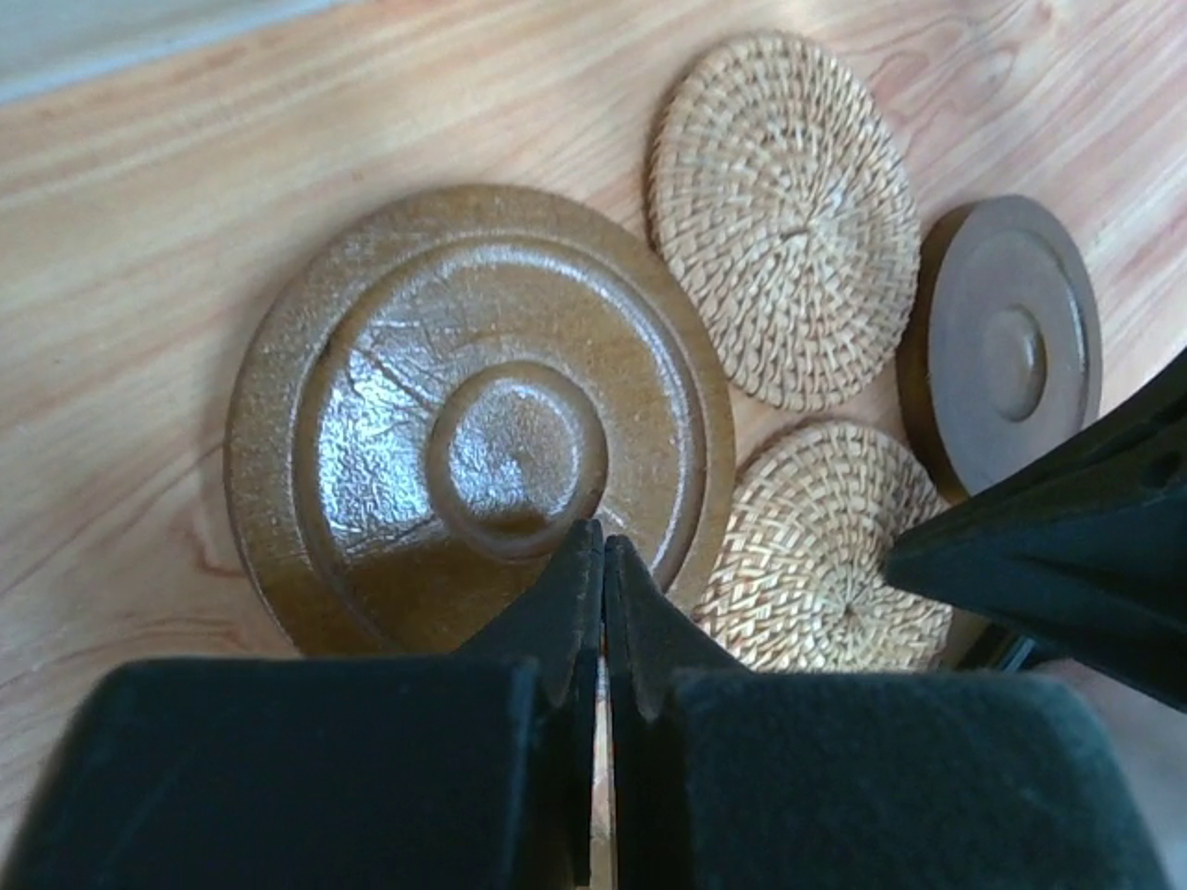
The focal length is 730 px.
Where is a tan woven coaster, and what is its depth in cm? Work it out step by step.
Pixel: (785, 217)
Endpoints: (707, 57), (869, 380)
Span in pixels = sqrt((869 - 707)**2 + (380 - 57)**2) = 361 px
Actual span ~ 9.9 cm
Distance = focal length * actual span / span in pixels = 730 * 9.9 / 361 = 20.0 cm
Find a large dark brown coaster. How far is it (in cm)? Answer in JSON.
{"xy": [485, 371], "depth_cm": 14.8}
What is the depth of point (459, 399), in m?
0.144
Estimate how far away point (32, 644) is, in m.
0.112
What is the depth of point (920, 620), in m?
0.228
